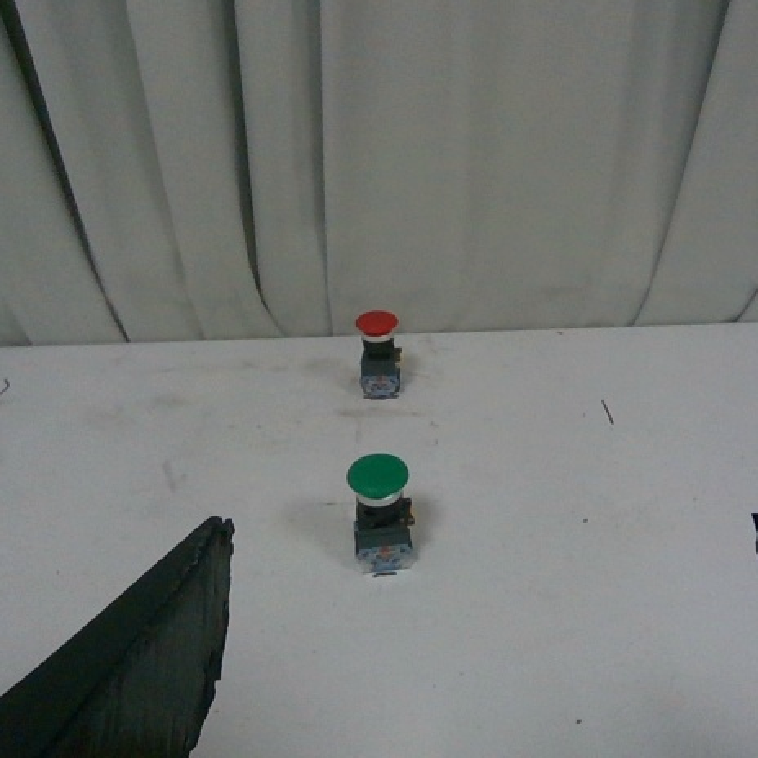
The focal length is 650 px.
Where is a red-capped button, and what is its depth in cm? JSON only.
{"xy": [376, 324], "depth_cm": 59.0}
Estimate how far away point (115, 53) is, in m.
0.55
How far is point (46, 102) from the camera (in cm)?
56.3
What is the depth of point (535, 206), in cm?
63.4
